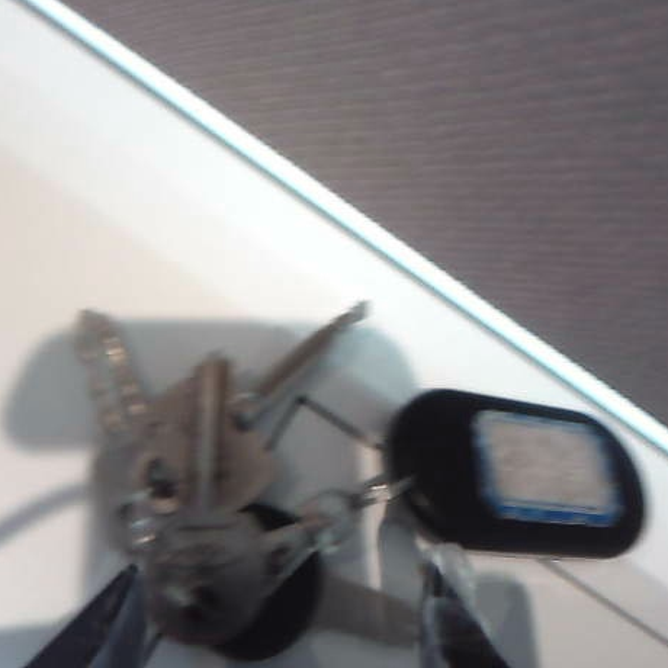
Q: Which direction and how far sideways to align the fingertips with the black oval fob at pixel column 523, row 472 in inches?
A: Right: 1.9 in.
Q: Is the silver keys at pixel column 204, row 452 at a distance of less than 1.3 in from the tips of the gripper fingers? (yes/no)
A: No.
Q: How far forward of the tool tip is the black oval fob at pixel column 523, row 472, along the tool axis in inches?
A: 1.9 in.
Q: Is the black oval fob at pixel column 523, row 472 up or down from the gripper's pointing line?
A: Down.
